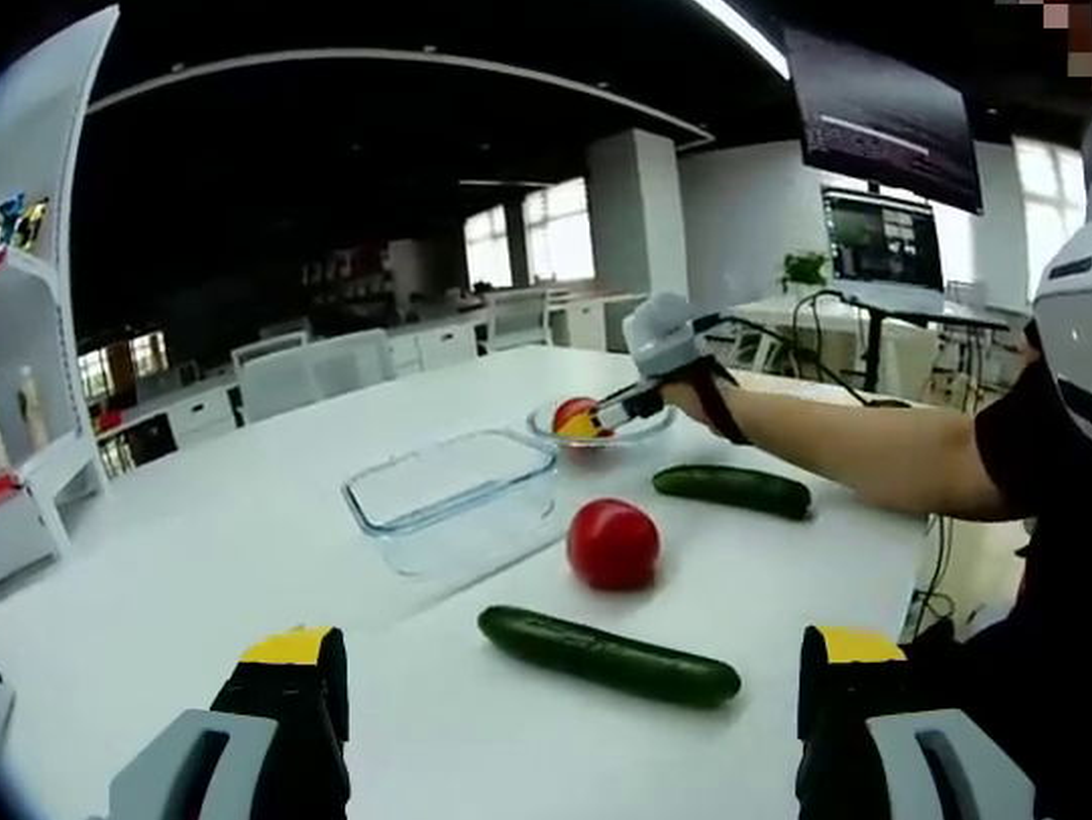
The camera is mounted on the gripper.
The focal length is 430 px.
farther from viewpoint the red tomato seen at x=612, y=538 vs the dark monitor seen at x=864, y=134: the dark monitor
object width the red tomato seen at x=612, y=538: 7 cm
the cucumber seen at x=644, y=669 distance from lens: 20 cm
